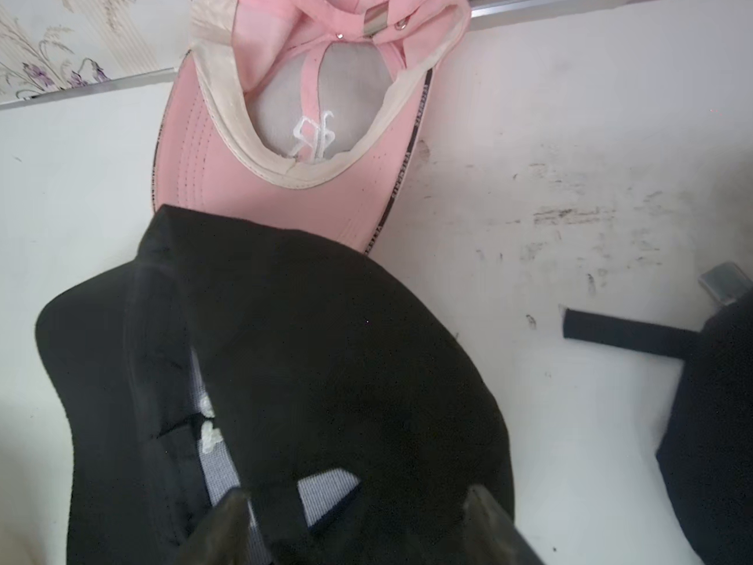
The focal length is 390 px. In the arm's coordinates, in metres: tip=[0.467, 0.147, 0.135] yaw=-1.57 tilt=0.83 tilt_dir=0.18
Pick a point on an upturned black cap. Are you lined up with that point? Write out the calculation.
Upturned black cap: at (331, 331)
Going straight down, the gripper lands at: (373, 489)
Error right in the image ~ -0.012 m
Error up in the image ~ 0.048 m
Image right, in the arm's axes = (cos(yaw), sin(yaw)) = (cos(-1.57), sin(-1.57)) = (0.001, -1.000)
Image up, in the arm's axes = (-sin(yaw), cos(yaw)) = (1.000, 0.001)
Move = error right * image right + error up * image up = -0.012 * (0.001, -1.000) + 0.048 * (1.000, 0.001) = (0.048, 0.012) m
New position = tip + move = (0.467, 0.147) + (0.048, 0.012) = (0.515, 0.159) m
Length of the move = sqrt(0.048**2 + 0.012**2) = 0.049 m
Lined up (within 0.02 m)? 0.049 >= 0.02, so no
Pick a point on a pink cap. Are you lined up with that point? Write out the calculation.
Pink cap: at (301, 91)
Going straight down, the gripper lands at: (373, 489)
Error right in the image ~ -0.059 m
Error up in the image ~ 0.239 m
Image right, in the arm's axes = (cos(yaw), sin(yaw)) = (cos(-1.57), sin(-1.57)) = (0.001, -1.000)
Image up, in the arm's axes = (-sin(yaw), cos(yaw)) = (1.000, 0.001)
Move = error right * image right + error up * image up = -0.059 * (0.001, -1.000) + 0.239 * (1.000, 0.001) = (0.239, 0.059) m
New position = tip + move = (0.467, 0.147) + (0.239, 0.059) = (0.706, 0.206) m
Length of the move = sqrt(0.239**2 + 0.059**2) = 0.246 m
Lined up (within 0.02 m)? 0.246 >= 0.02, so no
